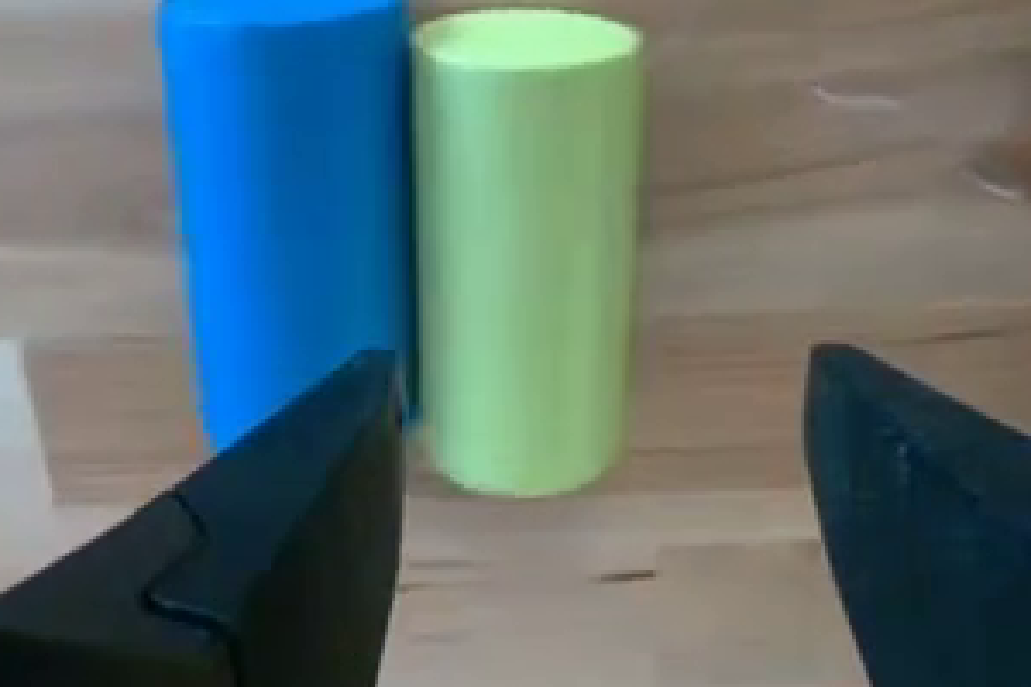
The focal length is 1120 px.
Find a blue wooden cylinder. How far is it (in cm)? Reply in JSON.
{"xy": [280, 42], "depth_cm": 12.9}
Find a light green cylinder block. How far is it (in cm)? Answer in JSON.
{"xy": [527, 73], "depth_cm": 13.0}
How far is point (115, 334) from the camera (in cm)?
17.6
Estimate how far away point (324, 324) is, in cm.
14.2
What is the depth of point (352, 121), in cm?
13.5
